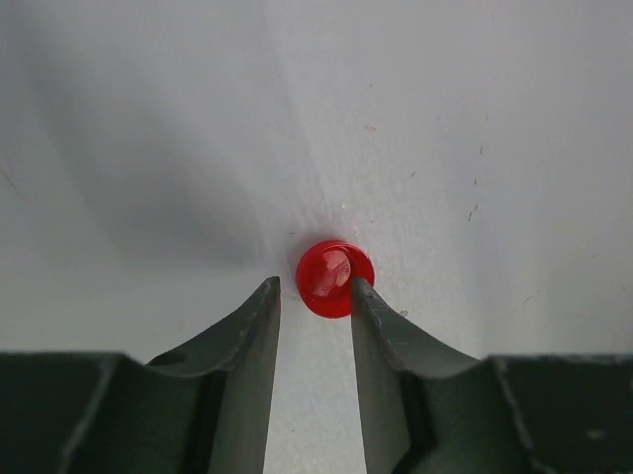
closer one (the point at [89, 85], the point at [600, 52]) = The point at [89, 85]
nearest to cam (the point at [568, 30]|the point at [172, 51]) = The point at [172, 51]
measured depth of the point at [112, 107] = 13cm
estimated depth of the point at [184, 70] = 14cm
